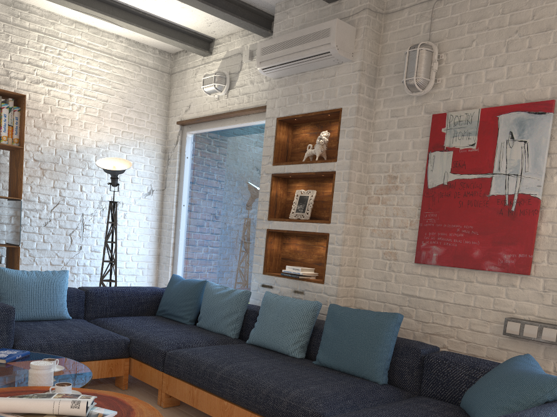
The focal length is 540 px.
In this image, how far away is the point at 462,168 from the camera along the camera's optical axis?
3422 millimetres

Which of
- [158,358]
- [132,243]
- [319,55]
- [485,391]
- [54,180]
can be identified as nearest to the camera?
[485,391]

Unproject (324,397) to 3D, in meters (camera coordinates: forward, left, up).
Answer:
(2.61, -0.23, -0.94)

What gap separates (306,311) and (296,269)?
664 mm

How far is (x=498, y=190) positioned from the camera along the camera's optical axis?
10.6 feet

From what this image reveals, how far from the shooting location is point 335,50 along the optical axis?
389 centimetres

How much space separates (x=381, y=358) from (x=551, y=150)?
1.47 m

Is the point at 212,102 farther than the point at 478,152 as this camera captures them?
Yes

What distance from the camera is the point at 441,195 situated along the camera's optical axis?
138 inches

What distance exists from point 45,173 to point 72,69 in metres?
1.01

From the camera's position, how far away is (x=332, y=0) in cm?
417

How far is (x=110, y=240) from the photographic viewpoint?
5.62m

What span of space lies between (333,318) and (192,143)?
3128mm

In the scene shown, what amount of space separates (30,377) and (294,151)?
2.82 metres

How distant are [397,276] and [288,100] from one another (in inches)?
65.2

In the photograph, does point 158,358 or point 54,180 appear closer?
point 158,358

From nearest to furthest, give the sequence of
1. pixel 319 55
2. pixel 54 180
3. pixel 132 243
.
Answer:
pixel 319 55, pixel 54 180, pixel 132 243

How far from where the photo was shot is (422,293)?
3.54 meters

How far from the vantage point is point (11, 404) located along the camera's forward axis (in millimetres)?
1767

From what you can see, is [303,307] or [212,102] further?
[212,102]

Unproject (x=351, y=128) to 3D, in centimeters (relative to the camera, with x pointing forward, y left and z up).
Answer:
(393, -50, 54)

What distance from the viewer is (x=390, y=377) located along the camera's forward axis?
3.08 metres

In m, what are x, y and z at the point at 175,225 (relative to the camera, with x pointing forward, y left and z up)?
(5.87, 1.10, -0.19)
